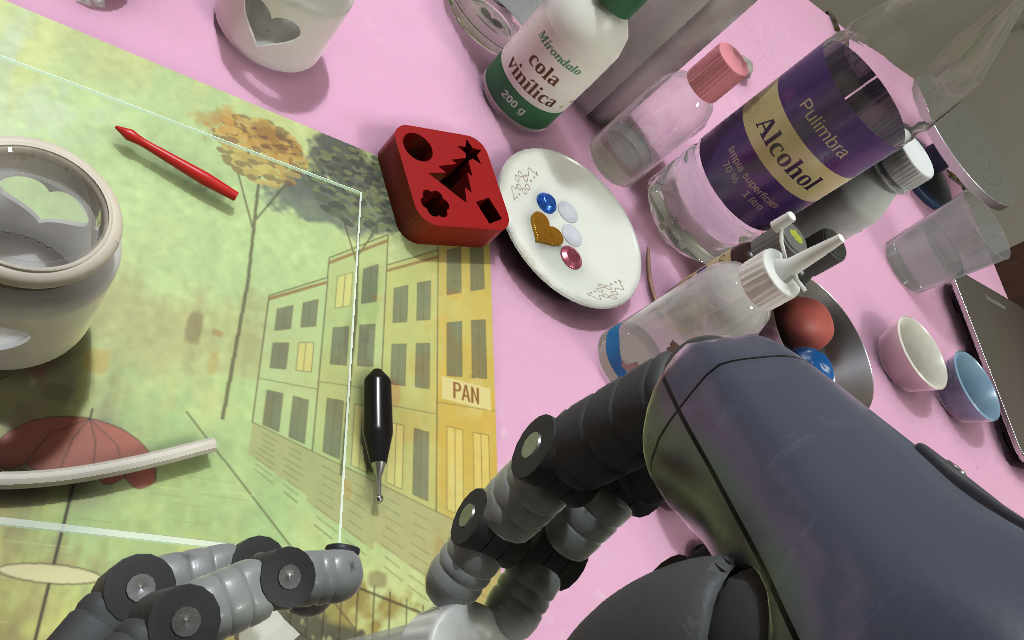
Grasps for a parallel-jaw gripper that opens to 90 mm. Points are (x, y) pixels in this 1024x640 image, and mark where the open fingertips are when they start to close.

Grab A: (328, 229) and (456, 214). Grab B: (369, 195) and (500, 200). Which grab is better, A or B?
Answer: B

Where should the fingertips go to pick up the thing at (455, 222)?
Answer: [[387, 129], [469, 260]]

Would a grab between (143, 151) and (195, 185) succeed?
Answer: No

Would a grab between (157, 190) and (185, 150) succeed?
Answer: Yes

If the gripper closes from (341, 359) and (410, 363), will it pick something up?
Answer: No

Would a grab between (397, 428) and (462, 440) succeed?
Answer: No

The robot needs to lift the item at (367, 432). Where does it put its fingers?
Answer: [[335, 430], [407, 441]]

